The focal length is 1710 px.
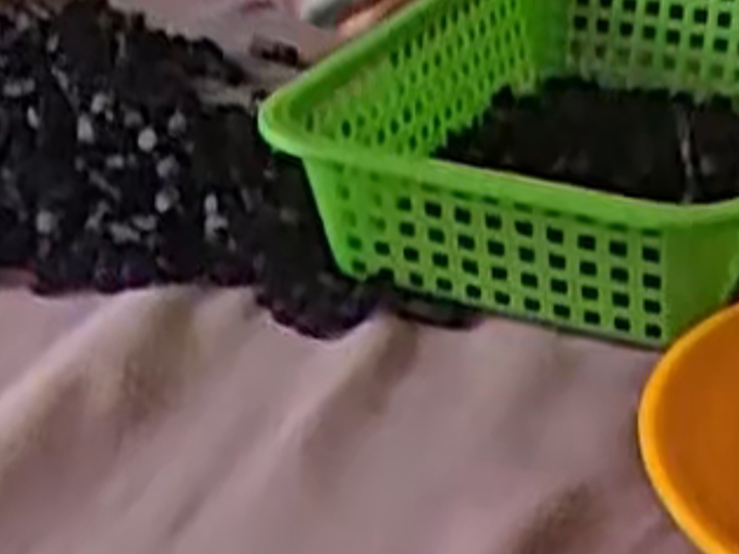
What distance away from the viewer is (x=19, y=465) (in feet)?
2.000

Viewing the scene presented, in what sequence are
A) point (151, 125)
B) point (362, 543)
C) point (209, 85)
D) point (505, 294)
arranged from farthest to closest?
point (209, 85) > point (151, 125) > point (505, 294) > point (362, 543)

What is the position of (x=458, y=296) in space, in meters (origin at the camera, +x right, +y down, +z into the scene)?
(0.037, 0.008, 0.709)

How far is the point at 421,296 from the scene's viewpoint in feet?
2.337

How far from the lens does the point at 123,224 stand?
0.757 metres

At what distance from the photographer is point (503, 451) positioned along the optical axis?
639 mm

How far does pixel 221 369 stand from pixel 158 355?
25mm

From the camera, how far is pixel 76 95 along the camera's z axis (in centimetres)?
84.1

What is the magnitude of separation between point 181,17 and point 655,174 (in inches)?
12.37

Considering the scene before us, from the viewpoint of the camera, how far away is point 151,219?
75.6cm

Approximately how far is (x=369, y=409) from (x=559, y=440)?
0.076 metres

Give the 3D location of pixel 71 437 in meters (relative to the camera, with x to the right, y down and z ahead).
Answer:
(-0.105, 0.057, 0.623)

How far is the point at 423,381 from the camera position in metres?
0.675

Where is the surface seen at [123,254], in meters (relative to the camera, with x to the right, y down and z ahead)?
(-0.103, -0.009, 0.744)

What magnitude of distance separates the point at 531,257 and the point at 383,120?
15.4 centimetres

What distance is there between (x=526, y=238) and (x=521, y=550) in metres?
0.158

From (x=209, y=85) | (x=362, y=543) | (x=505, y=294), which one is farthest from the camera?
(x=209, y=85)

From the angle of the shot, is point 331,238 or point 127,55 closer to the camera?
point 331,238

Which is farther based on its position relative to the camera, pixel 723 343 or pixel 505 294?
pixel 505 294

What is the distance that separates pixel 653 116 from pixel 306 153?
0.571ft

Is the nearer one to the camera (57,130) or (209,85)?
(57,130)

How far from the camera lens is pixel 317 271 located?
29.30 inches

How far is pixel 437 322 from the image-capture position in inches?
27.63
